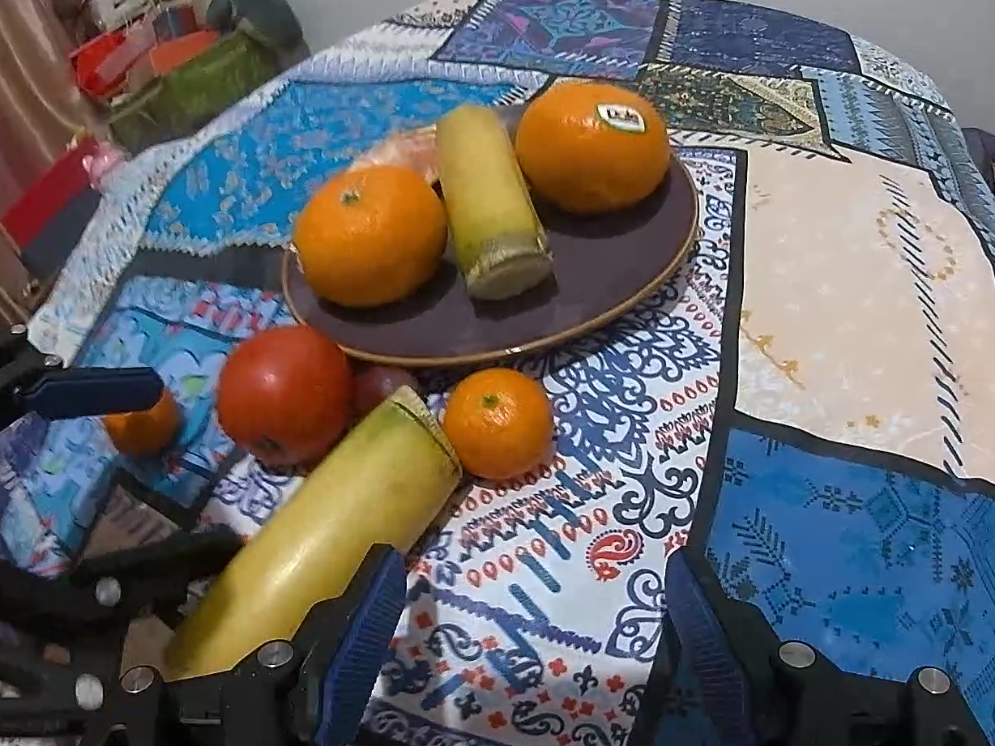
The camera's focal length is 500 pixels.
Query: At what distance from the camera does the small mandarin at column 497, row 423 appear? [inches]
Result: 5.6in
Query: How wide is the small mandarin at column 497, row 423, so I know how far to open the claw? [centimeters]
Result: 3.1cm
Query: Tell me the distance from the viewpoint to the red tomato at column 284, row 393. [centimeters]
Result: 14.4cm
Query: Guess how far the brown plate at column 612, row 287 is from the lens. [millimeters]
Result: 180mm
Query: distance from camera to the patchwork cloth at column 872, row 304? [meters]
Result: 0.186m
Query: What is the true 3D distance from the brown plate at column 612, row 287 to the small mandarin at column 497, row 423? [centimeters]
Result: 7.5cm
